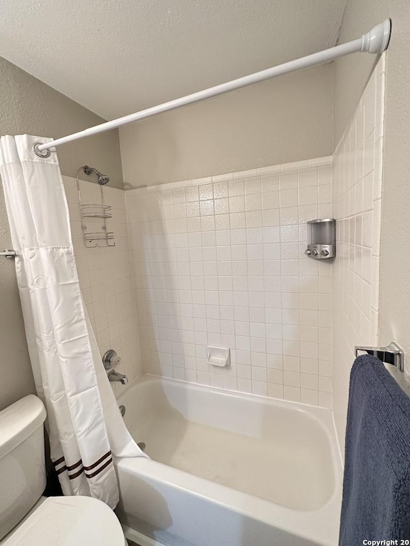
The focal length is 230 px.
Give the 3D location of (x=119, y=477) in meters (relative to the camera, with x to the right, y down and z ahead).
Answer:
(-0.42, 0.99, 1.17)

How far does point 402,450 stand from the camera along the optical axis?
1.09 feet

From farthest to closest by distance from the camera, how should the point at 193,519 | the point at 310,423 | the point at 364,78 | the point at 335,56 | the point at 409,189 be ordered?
the point at 310,423, the point at 193,519, the point at 364,78, the point at 335,56, the point at 409,189

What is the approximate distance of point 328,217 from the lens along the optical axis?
1325 millimetres

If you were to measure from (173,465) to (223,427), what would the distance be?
1.33ft

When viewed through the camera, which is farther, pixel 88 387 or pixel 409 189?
pixel 88 387

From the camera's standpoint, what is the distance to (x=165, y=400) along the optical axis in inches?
73.5

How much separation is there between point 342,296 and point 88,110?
1840 mm

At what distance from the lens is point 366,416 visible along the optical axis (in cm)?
45

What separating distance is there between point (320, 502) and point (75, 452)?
46.9 inches

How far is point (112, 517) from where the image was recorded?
89cm

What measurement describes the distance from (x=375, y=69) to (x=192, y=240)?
1208 mm

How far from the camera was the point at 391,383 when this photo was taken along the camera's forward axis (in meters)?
0.44

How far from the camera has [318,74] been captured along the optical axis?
1.23 meters

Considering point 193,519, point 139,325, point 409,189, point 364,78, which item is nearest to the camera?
point 409,189

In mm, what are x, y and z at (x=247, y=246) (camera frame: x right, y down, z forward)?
(271, -173, 1511)

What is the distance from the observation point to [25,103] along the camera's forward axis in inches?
43.6

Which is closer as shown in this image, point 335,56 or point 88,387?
point 335,56

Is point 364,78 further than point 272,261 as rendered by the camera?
No

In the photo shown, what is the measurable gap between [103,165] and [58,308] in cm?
108

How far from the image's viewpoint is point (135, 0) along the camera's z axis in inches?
32.4

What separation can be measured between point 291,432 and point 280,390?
0.83 ft

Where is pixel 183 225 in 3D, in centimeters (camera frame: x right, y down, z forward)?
(-15, -34, 164)
